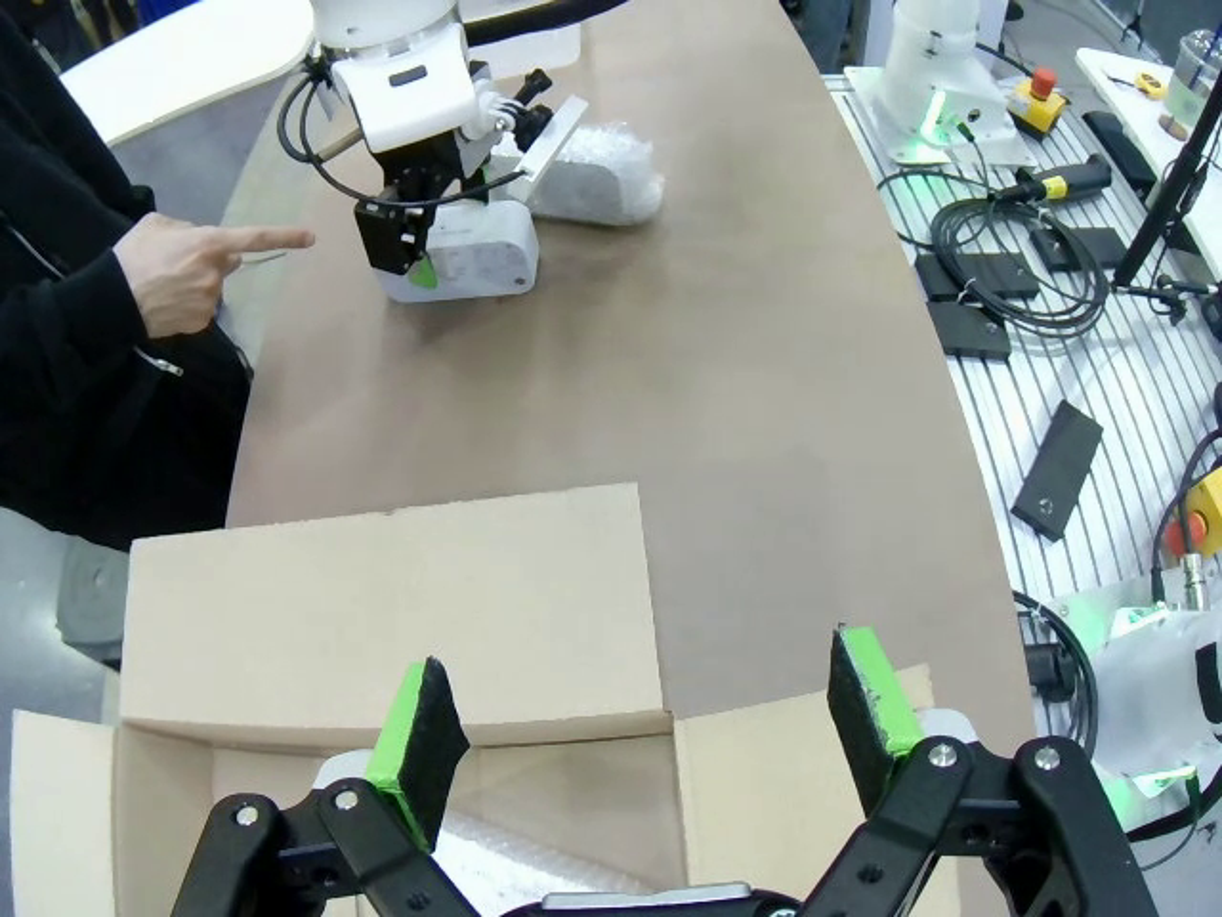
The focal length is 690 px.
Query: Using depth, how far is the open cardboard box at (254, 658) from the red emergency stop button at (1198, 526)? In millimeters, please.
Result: Roughly 805 mm.
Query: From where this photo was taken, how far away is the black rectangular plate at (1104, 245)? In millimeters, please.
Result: Roughly 707 mm.
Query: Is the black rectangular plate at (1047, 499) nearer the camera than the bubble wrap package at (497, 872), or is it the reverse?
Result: The bubble wrap package.
